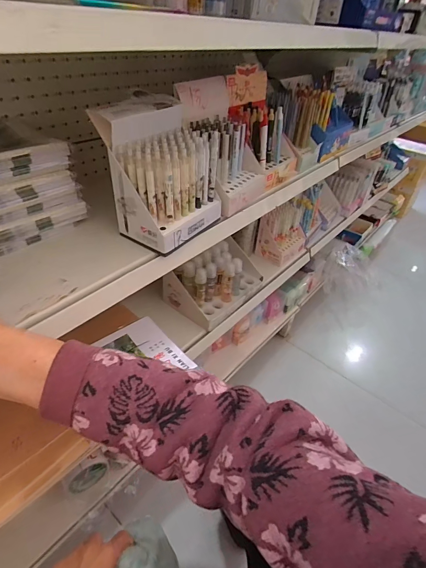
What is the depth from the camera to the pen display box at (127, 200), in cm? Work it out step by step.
Opposite edges: (131, 96), (175, 249)
Actual span parallel to the image plane ≈ 24.7 cm
Span in the image = √((175 − 131)² + (249 − 96)²) = 159 px
Focal length ≈ 340 px
Depth = focal length × actual span / span in the image = 340 × 24.7 / 159 = 52.8 cm
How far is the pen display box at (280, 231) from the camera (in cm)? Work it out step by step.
Opposite edges: (284, 203), (284, 265)
Actual span parallel to the image plane ≈ 18.9 cm
Span in the image = 265 − 203 = 62 px
Depth = focal length × actual span / span in the image = 340 × 18.9 / 62 = 103.6 cm
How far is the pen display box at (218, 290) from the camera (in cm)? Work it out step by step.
Opposite edges: (176, 310), (245, 254)
Actual span parallel to the image plane ≈ 22.1 cm
Span in the image = √((245 − 176)² + (310 − 254)²) = 89 px
Depth = focal length × actual span / span in the image = 340 × 22.1 / 89 = 84.4 cm
